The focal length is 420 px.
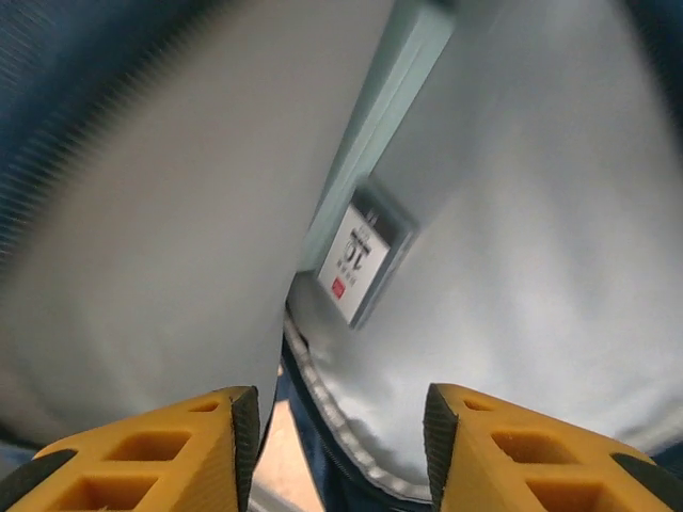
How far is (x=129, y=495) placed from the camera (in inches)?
2.36

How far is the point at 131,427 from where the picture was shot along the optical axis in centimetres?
7.1

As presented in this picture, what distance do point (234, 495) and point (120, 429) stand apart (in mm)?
25

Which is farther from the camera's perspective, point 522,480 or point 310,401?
point 310,401

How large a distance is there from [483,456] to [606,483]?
0.053 ft

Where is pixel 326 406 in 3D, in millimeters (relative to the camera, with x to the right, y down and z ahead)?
(-12, 102, 278)

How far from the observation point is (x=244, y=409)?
8.4cm

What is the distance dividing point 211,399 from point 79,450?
0.02 meters

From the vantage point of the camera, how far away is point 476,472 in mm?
63

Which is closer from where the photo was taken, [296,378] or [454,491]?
[454,491]

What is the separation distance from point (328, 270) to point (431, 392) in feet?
0.68

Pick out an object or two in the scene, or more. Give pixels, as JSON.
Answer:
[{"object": "pale teal book", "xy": [388, 101]}, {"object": "white label", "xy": [362, 261]}]

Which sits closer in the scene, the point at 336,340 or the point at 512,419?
the point at 512,419

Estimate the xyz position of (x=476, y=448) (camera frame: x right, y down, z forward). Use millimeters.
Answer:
(21, 30, 65)

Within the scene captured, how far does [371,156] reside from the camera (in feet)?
0.81

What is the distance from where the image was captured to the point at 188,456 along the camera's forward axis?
0.206ft

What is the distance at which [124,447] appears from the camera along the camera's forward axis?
6.7 centimetres

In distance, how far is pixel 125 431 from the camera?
0.07 metres
